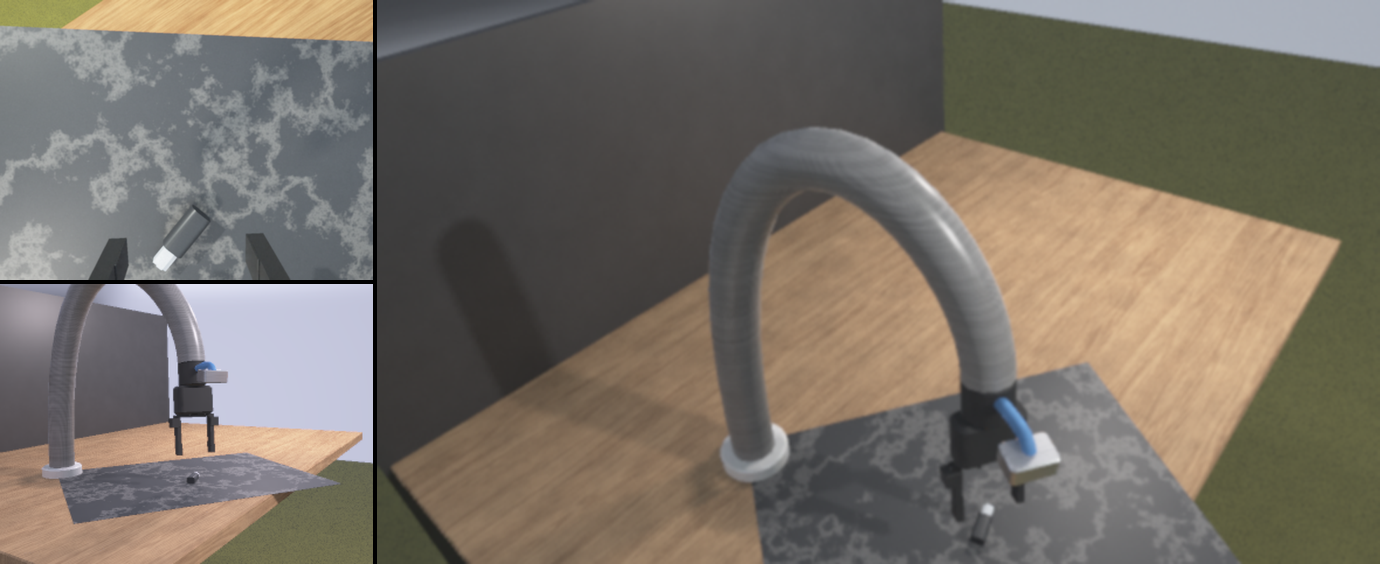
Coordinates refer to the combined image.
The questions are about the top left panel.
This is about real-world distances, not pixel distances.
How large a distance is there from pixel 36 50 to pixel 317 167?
22.9cm

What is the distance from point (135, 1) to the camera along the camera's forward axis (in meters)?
0.199

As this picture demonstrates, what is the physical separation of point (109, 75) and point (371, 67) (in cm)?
19.9

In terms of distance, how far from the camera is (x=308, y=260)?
0.216m

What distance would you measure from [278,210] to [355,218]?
62mm

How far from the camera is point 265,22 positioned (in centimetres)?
20.3

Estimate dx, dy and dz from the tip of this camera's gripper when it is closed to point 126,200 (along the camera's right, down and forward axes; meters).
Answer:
(-0.046, -0.013, 0.059)

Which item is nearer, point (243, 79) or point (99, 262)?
point (99, 262)

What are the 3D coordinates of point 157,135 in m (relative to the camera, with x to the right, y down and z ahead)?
(-0.022, -0.003, 0.205)

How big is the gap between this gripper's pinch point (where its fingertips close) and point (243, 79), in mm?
128

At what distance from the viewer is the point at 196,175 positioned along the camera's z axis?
20.8cm

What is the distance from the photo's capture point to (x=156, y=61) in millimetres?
201

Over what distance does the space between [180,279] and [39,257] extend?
11.0 cm

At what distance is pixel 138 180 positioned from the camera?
0.207 m

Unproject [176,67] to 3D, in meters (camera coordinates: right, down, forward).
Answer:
(-0.007, -0.054, 0.202)

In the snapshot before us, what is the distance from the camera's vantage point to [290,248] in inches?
8.45

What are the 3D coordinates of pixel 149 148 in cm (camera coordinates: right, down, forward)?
(-2.8, 0.6, 20.5)

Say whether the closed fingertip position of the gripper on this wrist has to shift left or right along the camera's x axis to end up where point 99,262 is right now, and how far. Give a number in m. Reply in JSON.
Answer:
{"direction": "left", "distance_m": 0.040}

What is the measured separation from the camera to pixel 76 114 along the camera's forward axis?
20.2cm

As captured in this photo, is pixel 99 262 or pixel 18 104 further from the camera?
pixel 18 104

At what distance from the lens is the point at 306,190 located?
21.2 centimetres

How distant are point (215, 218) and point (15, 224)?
0.501 ft

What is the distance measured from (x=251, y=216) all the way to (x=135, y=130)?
11.3cm
